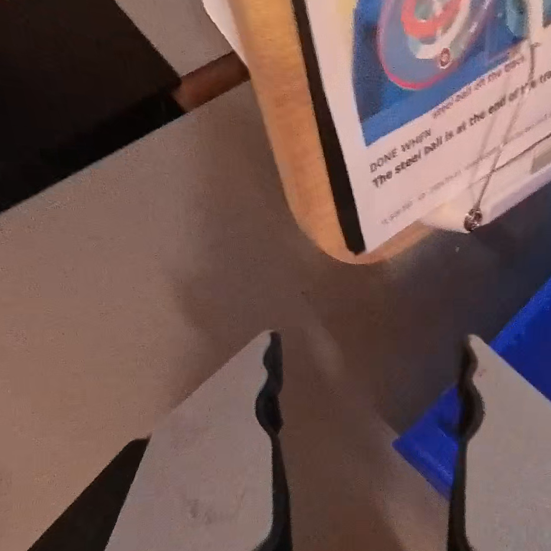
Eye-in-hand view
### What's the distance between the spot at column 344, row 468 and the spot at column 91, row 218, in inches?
7.2 inches

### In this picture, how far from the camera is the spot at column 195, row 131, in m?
0.308 meters

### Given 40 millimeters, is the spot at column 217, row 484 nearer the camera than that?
no

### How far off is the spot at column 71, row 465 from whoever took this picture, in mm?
228 millimeters

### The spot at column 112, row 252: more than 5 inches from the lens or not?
yes

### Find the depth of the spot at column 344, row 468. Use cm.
22.4 centimeters

